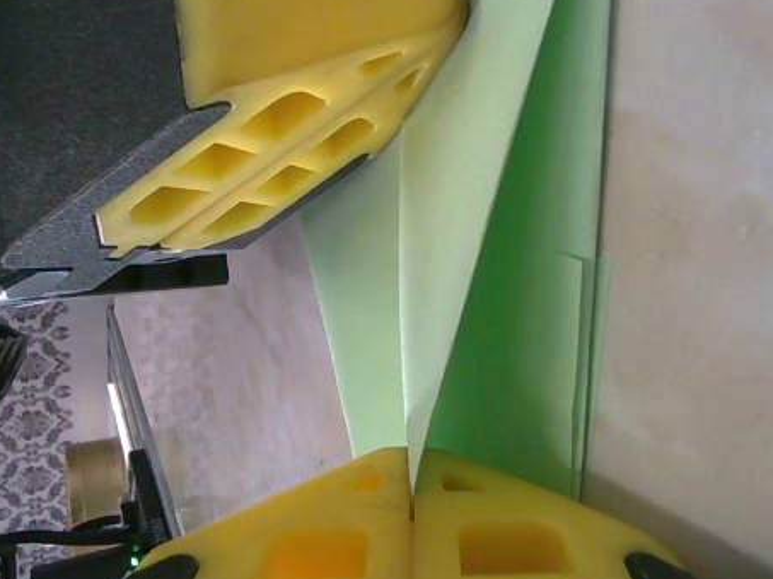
to get to the pale-green paper sheet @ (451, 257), which way does the gripper go and how far on each axis Answer: Should be 0.006 metres right, 0.027 metres up and 0.017 metres forward.
